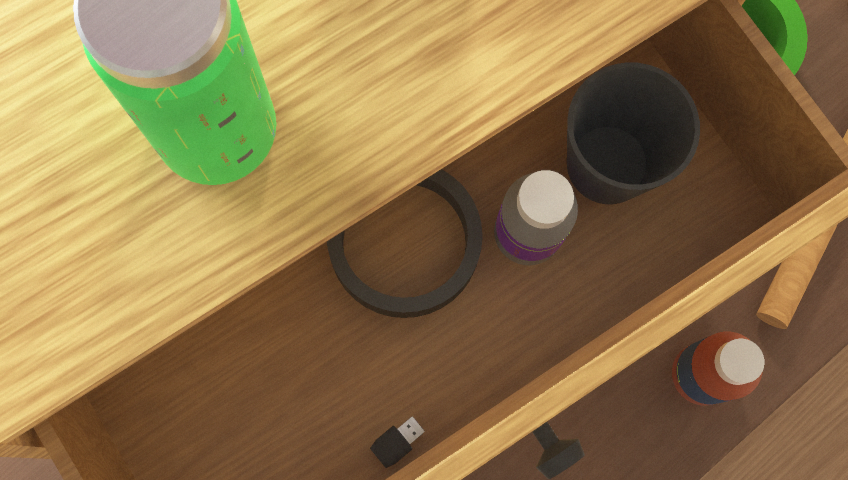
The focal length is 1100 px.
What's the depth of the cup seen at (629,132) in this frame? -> 69.7 centimeters
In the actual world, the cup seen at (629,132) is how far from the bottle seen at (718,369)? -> 17.7 centimeters
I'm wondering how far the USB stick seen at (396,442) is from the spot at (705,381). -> 24.0 centimeters
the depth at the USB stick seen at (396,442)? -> 65.0 centimeters
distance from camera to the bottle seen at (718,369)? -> 74.5 centimeters
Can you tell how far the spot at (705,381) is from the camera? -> 76.2 centimeters
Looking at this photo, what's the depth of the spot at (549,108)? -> 70.5 centimeters
